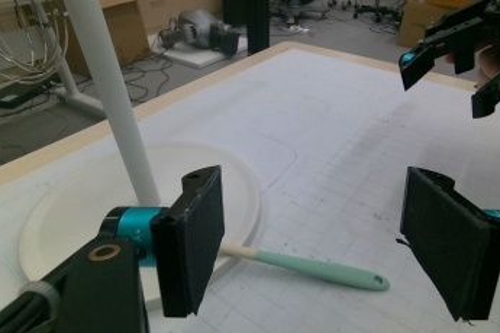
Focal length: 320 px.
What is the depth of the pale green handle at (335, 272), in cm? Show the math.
Actual size: about 10.6 cm
Opposite edges: (256, 253), (388, 286)
Size in the image = sqrt((388 - 256)^2 + (286 - 253)^2) = 136 px
Distance from the camera = focal length * actual size / size in the image = 320 * 10.6 / 136 = 24.9 cm
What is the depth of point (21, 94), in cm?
180.2
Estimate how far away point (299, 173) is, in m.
0.355
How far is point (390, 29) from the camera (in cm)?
318.6
